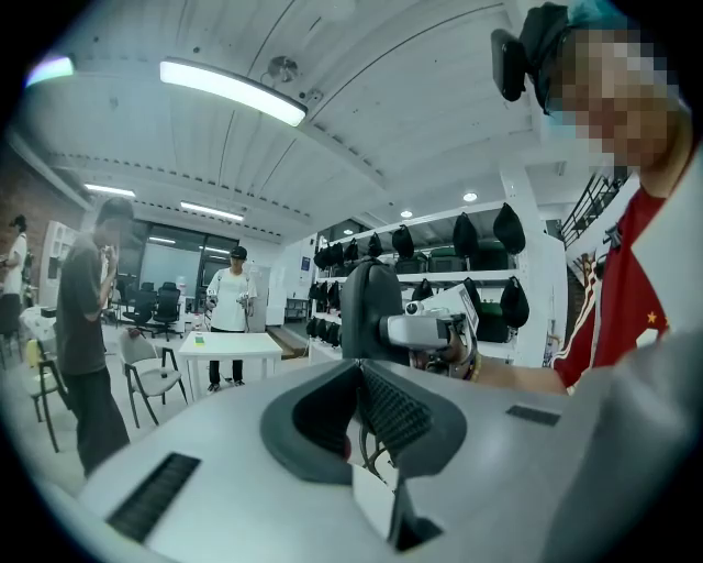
Let me know the depth of the spot at pixel (257, 284). I need it in cm.
398 cm
Where in the image can you see a white table?
(225, 345)
Point to a person, then give the depth in cm.
(227, 308), 147 cm
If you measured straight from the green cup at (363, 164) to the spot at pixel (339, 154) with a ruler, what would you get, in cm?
not in view
Estimate how far from the lens the spot at pixel (216, 280) is. I need it in cm.
145 cm
